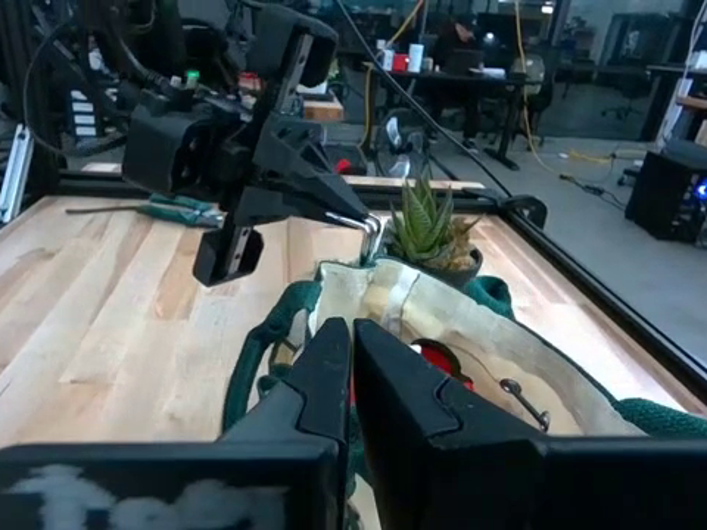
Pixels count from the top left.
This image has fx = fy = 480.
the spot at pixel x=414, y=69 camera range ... 3.77 metres
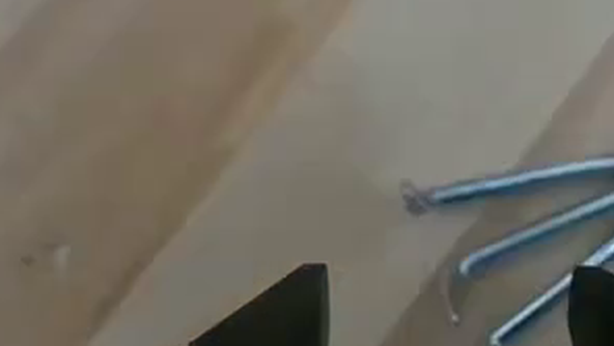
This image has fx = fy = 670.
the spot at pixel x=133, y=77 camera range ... 0.15 metres
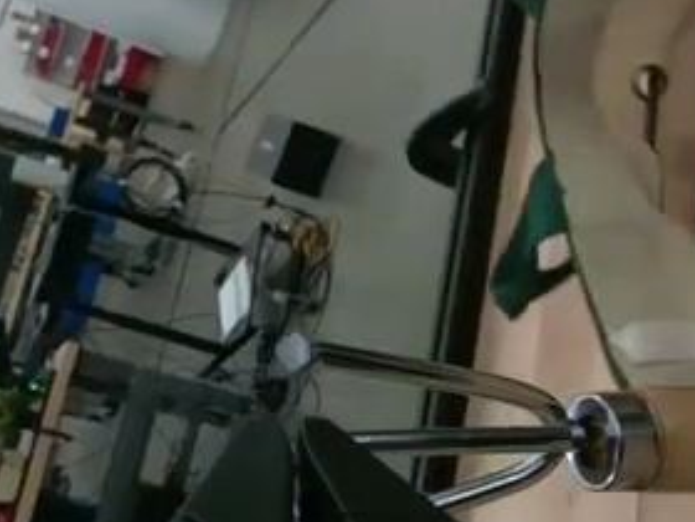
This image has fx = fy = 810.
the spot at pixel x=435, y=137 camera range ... 0.59 metres
